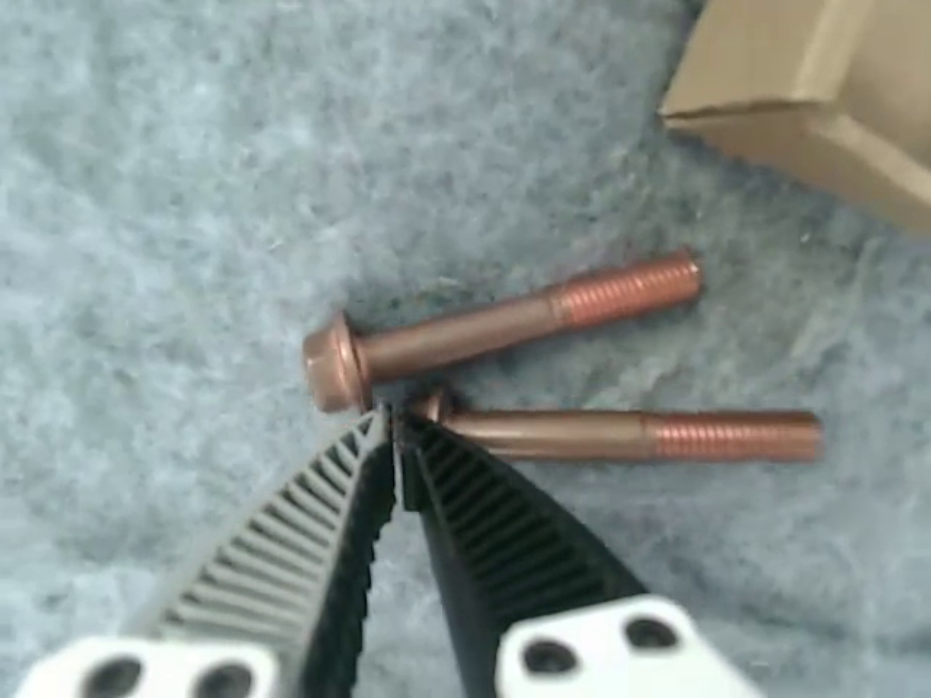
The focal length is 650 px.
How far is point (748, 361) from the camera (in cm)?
12.8
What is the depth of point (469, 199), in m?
0.118
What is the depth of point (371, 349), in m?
0.118
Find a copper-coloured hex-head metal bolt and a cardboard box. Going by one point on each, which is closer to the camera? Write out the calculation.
Copper-coloured hex-head metal bolt: pixel (344, 362), depth ≈ 11.5 cm
Cardboard box: pixel (809, 87), depth ≈ 7.7 cm
Depths: 7.7 < 11.5
Closer to the camera: cardboard box
